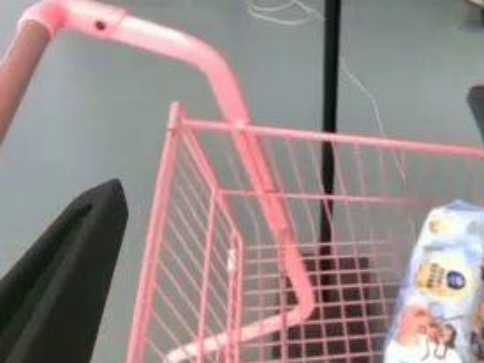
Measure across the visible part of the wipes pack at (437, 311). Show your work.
Real size ≈ 8.3 cm
Opposite edges: (396, 301), (481, 323)
Size in the image = √((481 - 396)² + (323 - 301)²) = 88 px
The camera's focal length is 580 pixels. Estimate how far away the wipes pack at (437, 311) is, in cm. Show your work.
Distance = focal length × real size / size in the image = 580 × 8.3 / 88 = 54.7 cm
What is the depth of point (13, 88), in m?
0.461
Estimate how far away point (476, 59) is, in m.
1.978
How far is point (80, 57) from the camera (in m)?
1.941
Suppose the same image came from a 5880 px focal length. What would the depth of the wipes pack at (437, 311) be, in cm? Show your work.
Distance = focal length × real size / size in the image = 5880 × 8.3 / 88 = 554.6 cm
